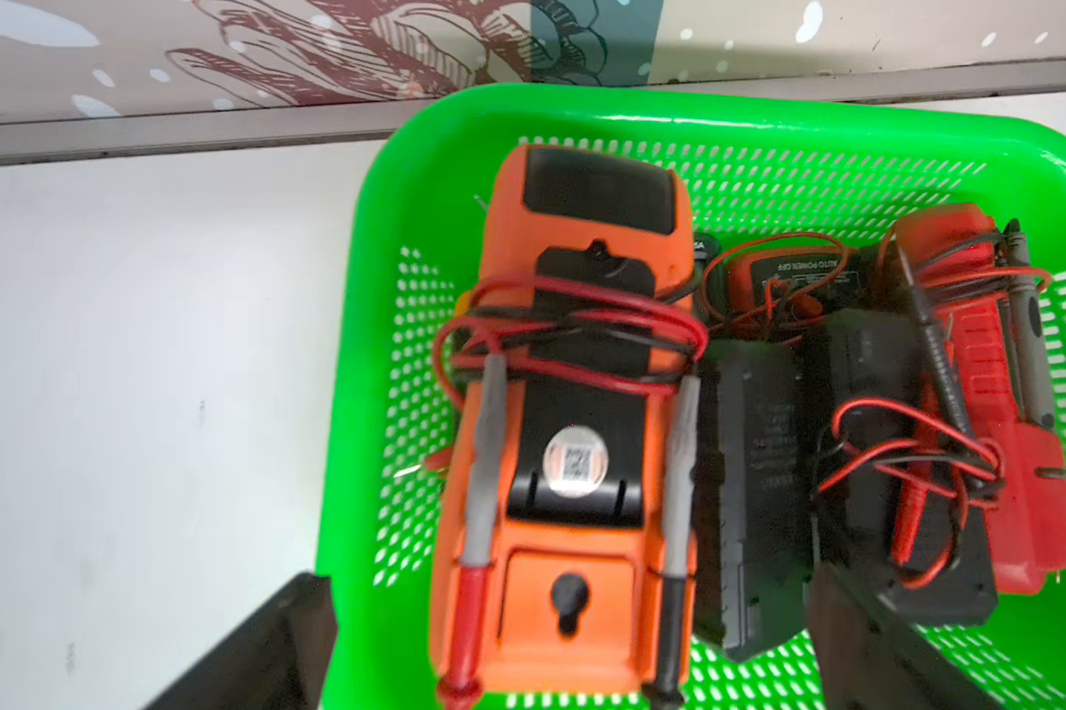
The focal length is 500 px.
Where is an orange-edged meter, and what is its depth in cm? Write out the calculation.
Pixel: (563, 563)
Endpoints: (452, 451), (693, 454)
Span in pixels = √((693 - 452)² + (454 - 451)²) = 241 px
Real span ≈ 7.5 cm
Depth = focal length · real span / span in pixels = 500 · 7.5 / 241 = 15.6 cm
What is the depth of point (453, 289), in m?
0.274
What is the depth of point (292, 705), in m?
0.083
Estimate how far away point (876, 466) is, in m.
0.200
